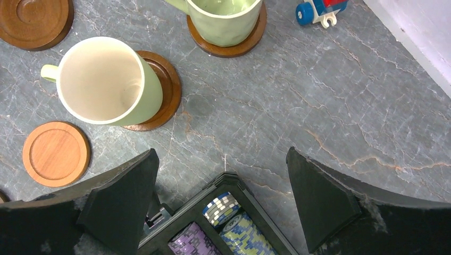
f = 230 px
[INFO] lateral gap to the cream-yellow cup at pixel (108, 85): Left: 14.0 centimetres
[INFO] distance from fingertips to the handle at pixel (49, 70): 20.1 centimetres
[INFO] depth reading for the cream-yellow cup at pixel (108, 85): 28.0 centimetres
